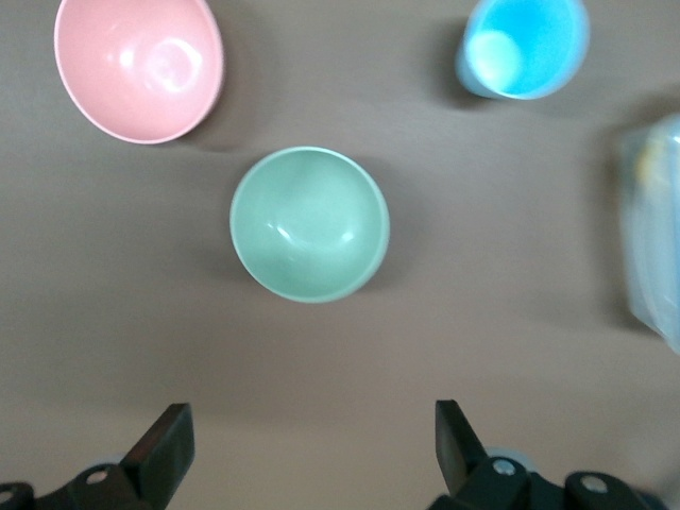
- In this image, is the green bowl at (310, 217) narrower than 30 centimetres? Yes or no?
- Yes.
- Distance of the green bowl at (310, 217) from the lens? Reply in plain English.
- Looks like 40.3 centimetres.
